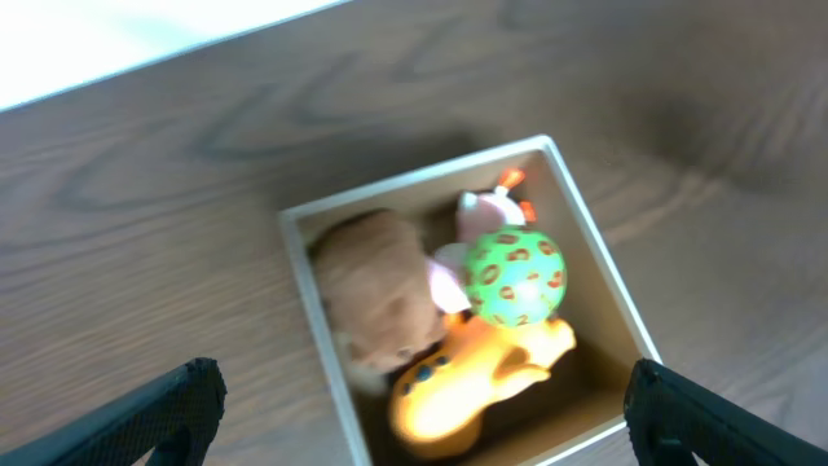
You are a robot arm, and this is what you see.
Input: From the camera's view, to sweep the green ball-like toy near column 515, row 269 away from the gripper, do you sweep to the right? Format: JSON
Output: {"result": "yes"}
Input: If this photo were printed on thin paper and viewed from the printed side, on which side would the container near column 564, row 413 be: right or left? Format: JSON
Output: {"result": "right"}
